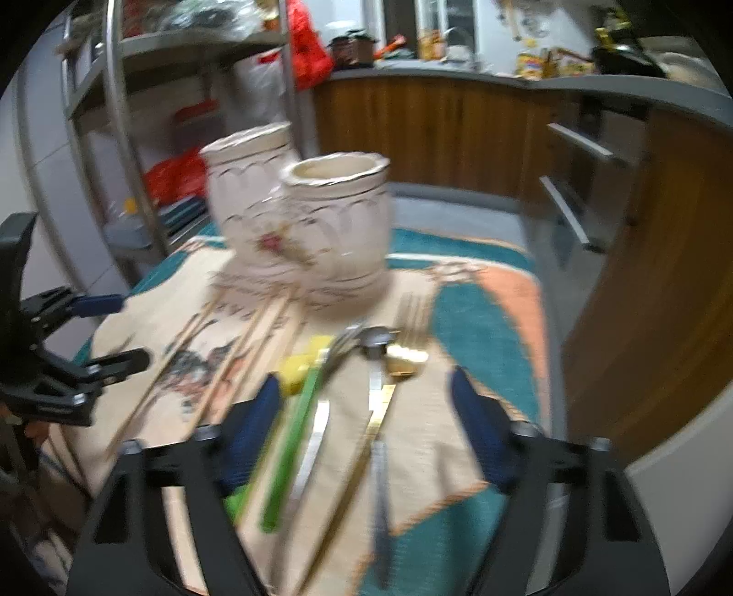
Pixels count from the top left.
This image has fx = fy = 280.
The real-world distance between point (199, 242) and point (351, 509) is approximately 35.5 centimeters.
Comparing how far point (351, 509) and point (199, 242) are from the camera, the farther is point (199, 242).
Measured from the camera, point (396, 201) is 157.1 centimeters away.
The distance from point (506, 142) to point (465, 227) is 53.2 centimeters.
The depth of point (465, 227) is 132.4 centimeters.
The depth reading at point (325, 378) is 17.7 centimeters.
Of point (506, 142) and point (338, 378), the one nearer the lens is point (338, 378).
